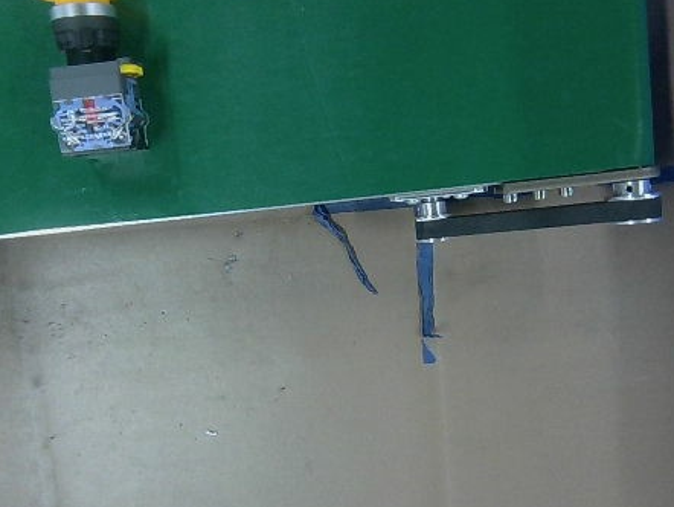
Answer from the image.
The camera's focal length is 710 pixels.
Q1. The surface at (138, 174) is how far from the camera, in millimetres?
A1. Looks like 364 mm.

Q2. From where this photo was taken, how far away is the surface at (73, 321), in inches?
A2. I'd say 17.3 in.

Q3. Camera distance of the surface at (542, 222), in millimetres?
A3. Looks like 369 mm.

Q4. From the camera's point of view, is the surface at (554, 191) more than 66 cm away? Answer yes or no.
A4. no

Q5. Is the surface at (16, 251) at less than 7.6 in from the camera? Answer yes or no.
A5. no

